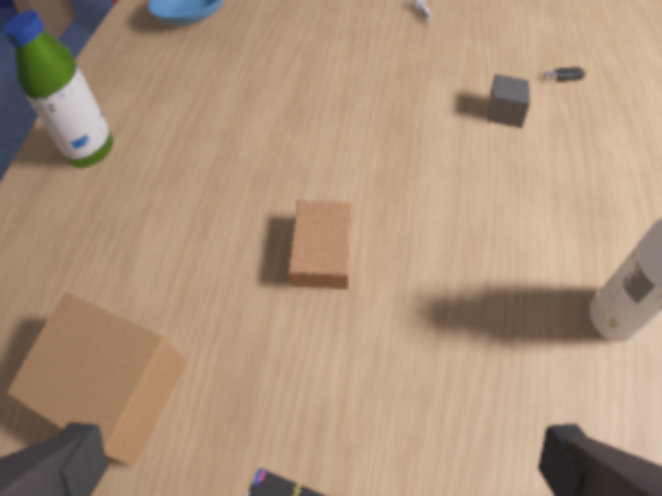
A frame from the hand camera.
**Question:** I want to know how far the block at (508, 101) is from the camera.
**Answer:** ~432 millimeters

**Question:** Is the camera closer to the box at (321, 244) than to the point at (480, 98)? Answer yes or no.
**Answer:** Yes

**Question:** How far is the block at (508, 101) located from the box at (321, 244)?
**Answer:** ~212 millimeters

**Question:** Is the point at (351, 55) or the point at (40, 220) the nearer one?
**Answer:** The point at (40, 220)

